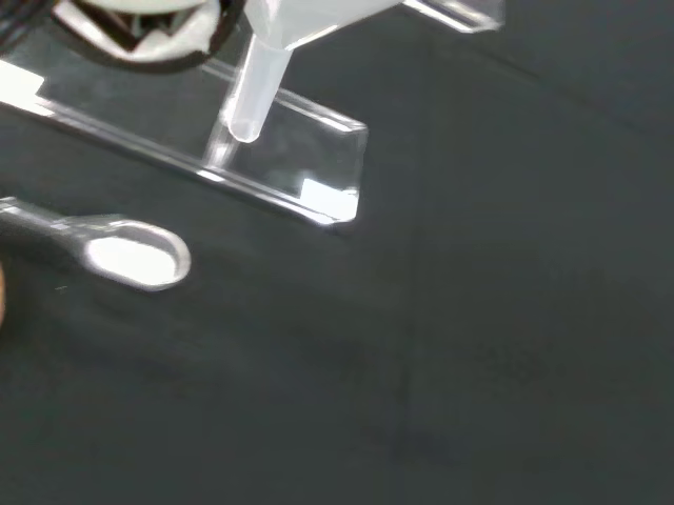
In this image, the depth of point column 420, row 291 is roughly 47.0cm.
The picture puts point column 458, row 177 at a depth of 54.2cm.
In camera coordinates, point column 343, row 302 has a depth of 43.8cm.
Of point column 141, row 460 and point column 591, row 55, nearest the camera position is point column 141, row 460.
Point column 591, row 55 lies at a distance from point column 458, row 177 of about 29.7cm.
The distance between the lens and point column 442, row 311 is 47.1cm.
